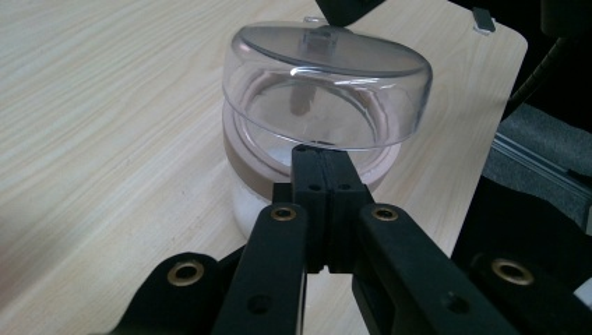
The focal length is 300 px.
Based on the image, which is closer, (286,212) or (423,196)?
(286,212)

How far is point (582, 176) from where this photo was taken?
1049mm

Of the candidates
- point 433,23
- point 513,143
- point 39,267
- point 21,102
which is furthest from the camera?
point 513,143

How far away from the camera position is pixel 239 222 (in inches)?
7.69

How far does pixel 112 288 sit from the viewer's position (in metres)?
0.171

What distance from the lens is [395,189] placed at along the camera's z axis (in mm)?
229

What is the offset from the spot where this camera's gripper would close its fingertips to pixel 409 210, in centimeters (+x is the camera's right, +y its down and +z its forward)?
(7.4, 2.4, 10.8)

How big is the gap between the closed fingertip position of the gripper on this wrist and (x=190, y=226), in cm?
11.7

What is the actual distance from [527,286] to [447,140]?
0.756 feet

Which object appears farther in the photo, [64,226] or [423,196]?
[423,196]

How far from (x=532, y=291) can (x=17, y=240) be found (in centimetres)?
24.2

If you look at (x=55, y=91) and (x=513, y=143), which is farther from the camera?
(x=513, y=143)

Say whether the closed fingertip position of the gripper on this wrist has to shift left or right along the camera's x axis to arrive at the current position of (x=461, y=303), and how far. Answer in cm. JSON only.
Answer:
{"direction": "right", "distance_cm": 1.8}

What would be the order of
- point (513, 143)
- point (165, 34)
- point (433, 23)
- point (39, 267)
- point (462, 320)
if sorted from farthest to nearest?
point (513, 143)
point (433, 23)
point (165, 34)
point (39, 267)
point (462, 320)

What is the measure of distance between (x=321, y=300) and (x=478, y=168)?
172mm

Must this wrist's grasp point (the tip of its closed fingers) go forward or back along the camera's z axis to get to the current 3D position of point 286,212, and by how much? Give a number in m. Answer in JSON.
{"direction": "back", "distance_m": 0.035}

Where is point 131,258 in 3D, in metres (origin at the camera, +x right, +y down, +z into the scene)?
(-0.098, 0.055, 0.180)

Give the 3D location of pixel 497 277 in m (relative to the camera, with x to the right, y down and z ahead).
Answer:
(0.038, 0.021, 0.057)

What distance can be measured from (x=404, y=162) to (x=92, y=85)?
0.260m

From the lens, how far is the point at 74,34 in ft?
0.899

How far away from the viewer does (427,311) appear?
48 millimetres

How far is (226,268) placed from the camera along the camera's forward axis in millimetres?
67

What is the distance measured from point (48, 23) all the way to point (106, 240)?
0.231 m

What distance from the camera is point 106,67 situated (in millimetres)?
257

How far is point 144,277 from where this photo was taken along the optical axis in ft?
0.578

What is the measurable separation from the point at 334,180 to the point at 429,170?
0.182m

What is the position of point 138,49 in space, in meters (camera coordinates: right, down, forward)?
(-0.143, -0.108, 0.274)
